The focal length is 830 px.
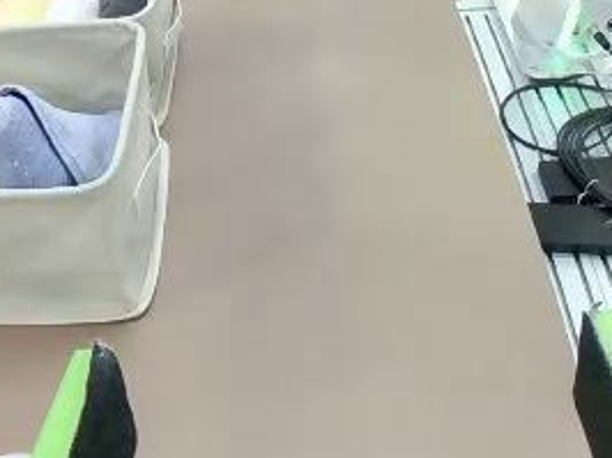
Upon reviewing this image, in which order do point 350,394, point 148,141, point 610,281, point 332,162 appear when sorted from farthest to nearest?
point 610,281, point 332,162, point 148,141, point 350,394

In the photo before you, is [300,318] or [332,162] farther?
[332,162]

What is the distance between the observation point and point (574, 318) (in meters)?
0.814

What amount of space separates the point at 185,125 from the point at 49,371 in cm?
30.0

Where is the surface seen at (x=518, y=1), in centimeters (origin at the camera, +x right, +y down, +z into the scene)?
(31.1, -32.2, 114.9)

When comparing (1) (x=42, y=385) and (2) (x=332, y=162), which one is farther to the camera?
(2) (x=332, y=162)

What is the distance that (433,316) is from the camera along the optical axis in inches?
25.32

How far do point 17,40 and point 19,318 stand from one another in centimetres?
24.7

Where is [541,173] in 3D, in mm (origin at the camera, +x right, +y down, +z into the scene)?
(277, -60, 953)

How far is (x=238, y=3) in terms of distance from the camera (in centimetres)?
95.7

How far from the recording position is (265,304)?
65.3cm

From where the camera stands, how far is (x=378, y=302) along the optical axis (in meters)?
0.655

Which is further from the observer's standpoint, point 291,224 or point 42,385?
point 291,224

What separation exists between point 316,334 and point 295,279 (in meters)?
0.058

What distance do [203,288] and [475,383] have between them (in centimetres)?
22.5

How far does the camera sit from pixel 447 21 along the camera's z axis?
922 millimetres

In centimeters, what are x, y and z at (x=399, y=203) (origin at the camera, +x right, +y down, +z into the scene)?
(8.2, -2.1, 73.0)

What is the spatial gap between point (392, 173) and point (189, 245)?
195mm

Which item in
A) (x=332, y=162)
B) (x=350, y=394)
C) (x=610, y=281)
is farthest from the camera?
(x=610, y=281)

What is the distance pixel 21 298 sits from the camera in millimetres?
614

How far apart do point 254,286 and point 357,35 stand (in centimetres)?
36.7

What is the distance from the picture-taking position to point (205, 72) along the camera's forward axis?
86.5cm

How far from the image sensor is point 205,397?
23.44 inches
